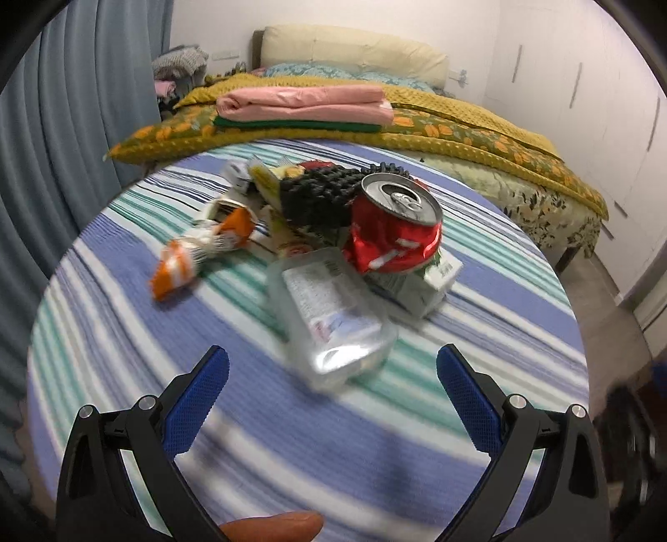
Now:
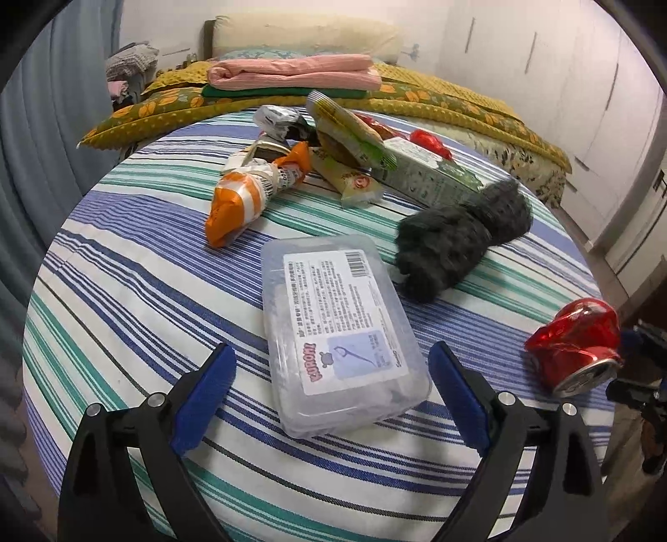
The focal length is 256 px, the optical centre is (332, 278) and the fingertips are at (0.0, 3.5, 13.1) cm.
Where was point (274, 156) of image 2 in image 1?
[223, 218]
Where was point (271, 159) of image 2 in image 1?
[219, 221]
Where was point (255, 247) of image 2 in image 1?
[185, 305]
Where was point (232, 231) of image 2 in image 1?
[168, 291]
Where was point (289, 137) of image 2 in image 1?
[250, 193]
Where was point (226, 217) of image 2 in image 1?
[161, 281]
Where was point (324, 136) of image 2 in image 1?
[266, 199]
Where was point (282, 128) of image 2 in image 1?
[242, 185]
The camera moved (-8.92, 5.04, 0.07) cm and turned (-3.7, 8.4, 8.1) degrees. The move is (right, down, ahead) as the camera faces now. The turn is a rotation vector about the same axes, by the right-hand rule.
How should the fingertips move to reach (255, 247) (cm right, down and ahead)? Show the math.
In image 1: (185, 305)
Lens distortion: too large to triangulate
Depth ≈ 16.2 cm
Right of the camera ≈ -5.1 cm
Down from the camera ≈ -2.1 cm
From the fingertips = (right, down, depth) - fingertips = (-5.1, -2.1, 16.2) - (0.0, 3.5, 13.1) = (-5.1, -5.6, 3.1) cm
Between the fingers? no
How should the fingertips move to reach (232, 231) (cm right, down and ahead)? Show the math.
In image 1: (168, 291)
Lens distortion: too large to triangulate
Depth ≈ 15.1 cm
Right of the camera ≈ -6.3 cm
Down from the camera ≈ -3.0 cm
From the fingertips = (right, down, depth) - fingertips = (-6.3, -3.0, 15.1) - (0.0, 3.5, 13.1) = (-6.3, -6.5, 2.0) cm
Between the fingers? no
